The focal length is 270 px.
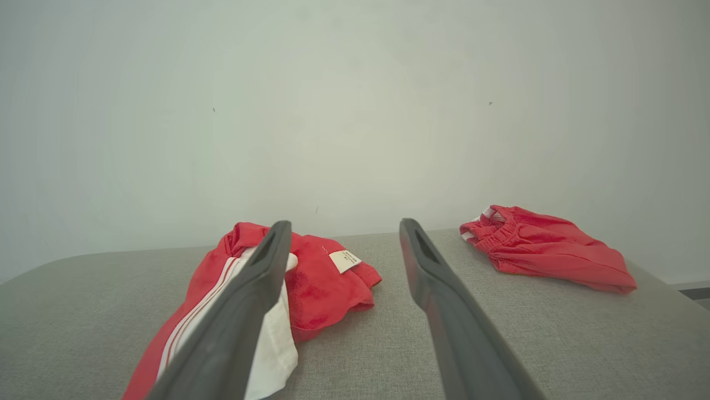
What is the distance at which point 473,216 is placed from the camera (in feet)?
2.042

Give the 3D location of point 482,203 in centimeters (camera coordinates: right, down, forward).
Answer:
(29.3, -3.7, 61.1)

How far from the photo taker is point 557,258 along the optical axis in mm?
304

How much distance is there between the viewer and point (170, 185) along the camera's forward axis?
62.9 cm

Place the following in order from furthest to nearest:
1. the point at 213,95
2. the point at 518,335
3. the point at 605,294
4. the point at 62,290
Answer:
the point at 213,95 > the point at 62,290 > the point at 605,294 > the point at 518,335

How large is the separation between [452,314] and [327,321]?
20.1 cm

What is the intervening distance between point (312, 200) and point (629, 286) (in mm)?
544

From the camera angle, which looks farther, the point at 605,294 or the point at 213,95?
the point at 213,95

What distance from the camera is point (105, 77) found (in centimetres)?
55.5

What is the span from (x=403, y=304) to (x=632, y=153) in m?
0.656

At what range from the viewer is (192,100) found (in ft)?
1.844

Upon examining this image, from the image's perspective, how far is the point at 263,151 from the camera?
59.2cm

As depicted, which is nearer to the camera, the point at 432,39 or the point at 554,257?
the point at 554,257

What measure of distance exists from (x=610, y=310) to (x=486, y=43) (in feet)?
1.633

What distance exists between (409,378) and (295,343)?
0.110m

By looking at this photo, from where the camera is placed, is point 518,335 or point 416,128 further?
point 416,128

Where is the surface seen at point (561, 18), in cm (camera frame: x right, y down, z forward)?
(39.5, -38.6, 48.9)

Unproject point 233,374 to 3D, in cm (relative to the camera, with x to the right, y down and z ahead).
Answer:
(-2.8, 3.6, 6.1)

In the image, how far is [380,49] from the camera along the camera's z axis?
1.702 ft

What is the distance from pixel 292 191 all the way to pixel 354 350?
1.452 feet

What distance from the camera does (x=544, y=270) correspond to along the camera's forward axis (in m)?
0.309

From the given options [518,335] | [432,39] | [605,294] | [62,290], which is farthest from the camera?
[432,39]

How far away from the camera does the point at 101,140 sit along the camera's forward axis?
0.600 metres
